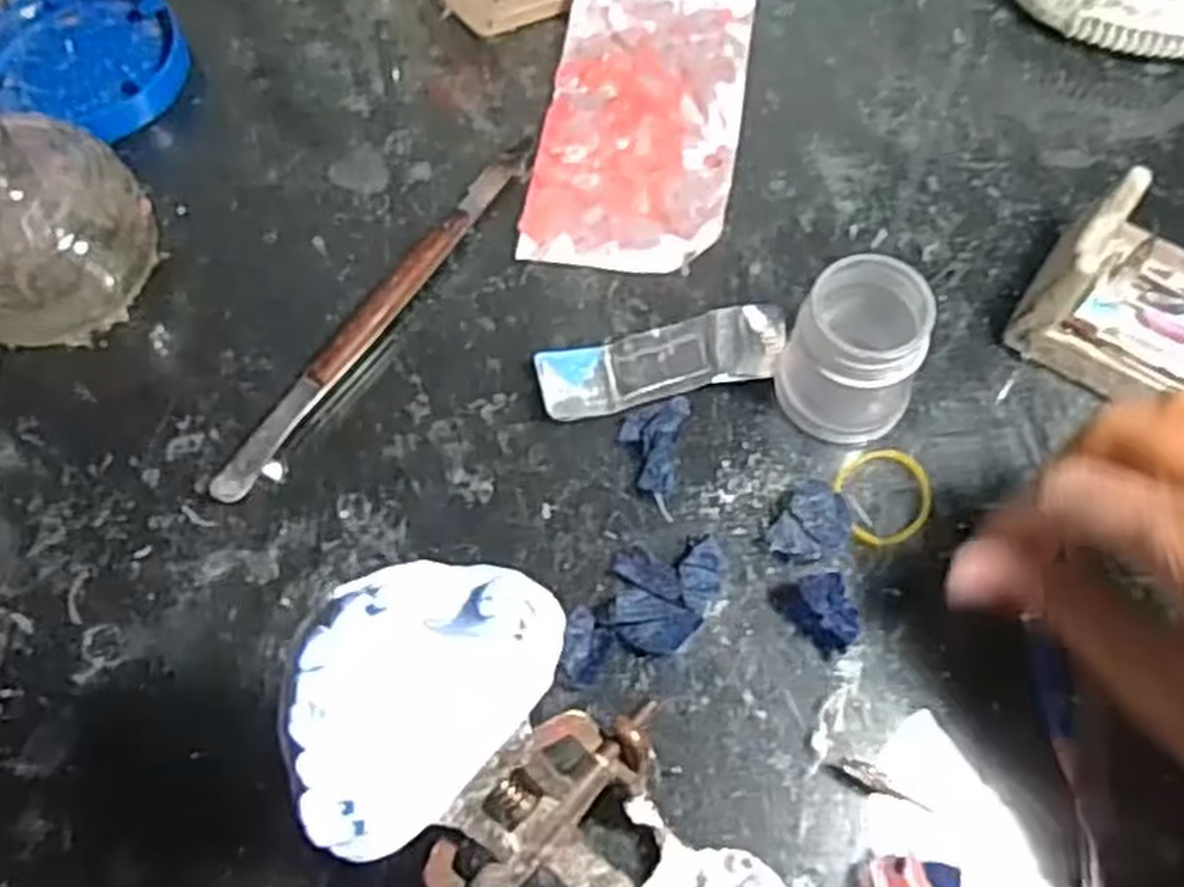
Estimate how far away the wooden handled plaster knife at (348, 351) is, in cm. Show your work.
Opposite edges: (513, 155), (217, 503)
Real size across the view ≈ 16.1 cm
Apparent size = √((513 - 217)² + (503 - 155)²) = 457 px
Focal length ≈ 990 px
Depth = focal length × real size / apparent size = 990 × 16.1 / 457 = 34.9 cm
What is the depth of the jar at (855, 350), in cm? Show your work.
Opposite edges: (890, 256), (819, 441)
Real size across the view ≈ 6.3 cm
Apparent size = √((890 - 819)² + (441 - 256)²) = 198 px
Depth = focal length × real size / apparent size = 990 × 6.3 / 198 = 31.5 cm
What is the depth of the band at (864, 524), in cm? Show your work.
Opposite edges: (884, 447), (884, 551)
Real size across the view ≈ 3.4 cm
Apparent size = 551 - 447 = 104 px
Depth = focal length × real size / apparent size = 990 × 3.4 / 104 = 32.4 cm
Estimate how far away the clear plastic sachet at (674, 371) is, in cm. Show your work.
Opposite edges: (538, 391), (786, 335)
Real size across the view ≈ 8.7 cm
Apparent size = √((786 - 538)² + (391 - 335)²) = 254 px
Depth = focal length × real size / apparent size = 990 × 8.7 / 254 = 33.9 cm
